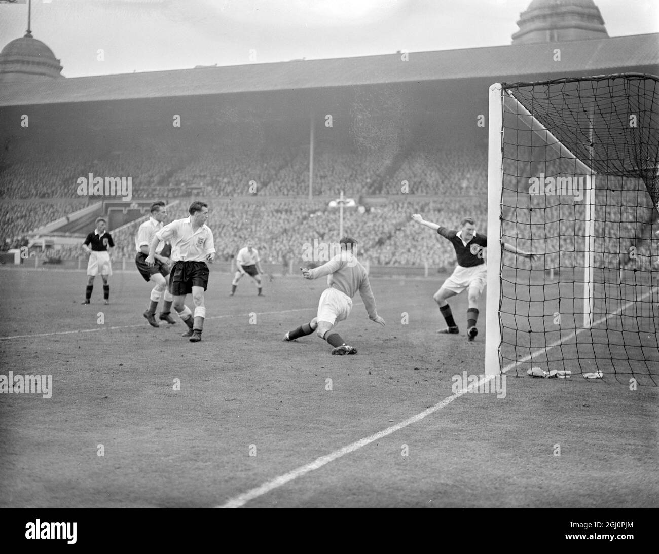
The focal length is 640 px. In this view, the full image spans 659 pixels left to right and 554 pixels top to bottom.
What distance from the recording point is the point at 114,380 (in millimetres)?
6062

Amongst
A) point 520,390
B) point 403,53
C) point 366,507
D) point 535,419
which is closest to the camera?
point 366,507

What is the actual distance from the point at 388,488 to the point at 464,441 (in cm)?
107

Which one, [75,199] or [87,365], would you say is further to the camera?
[75,199]

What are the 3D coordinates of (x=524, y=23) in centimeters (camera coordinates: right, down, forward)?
(961, -1246, 3123)

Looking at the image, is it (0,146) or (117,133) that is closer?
(0,146)

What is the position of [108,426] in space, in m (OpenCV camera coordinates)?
(-1.55, 1.05, 4.46)

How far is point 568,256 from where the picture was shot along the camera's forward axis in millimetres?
28484

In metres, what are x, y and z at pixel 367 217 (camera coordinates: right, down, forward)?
(2.02, -3.17, 33.94)

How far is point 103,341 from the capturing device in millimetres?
8586

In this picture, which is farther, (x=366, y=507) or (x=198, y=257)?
(x=198, y=257)

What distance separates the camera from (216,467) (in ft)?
11.8

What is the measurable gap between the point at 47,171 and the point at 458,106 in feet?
64.4

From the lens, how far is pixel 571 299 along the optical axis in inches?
708

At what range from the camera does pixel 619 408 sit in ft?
17.1

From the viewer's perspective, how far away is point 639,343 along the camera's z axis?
9328mm

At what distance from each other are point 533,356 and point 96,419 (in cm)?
541

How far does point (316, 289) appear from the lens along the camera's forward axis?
21578 millimetres

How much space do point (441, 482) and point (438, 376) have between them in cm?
319

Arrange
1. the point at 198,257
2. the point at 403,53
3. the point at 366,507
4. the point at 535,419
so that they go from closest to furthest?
the point at 366,507 < the point at 535,419 < the point at 198,257 < the point at 403,53

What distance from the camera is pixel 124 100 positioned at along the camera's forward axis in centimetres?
3114

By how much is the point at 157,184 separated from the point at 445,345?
30512mm

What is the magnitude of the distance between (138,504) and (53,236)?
32.5m
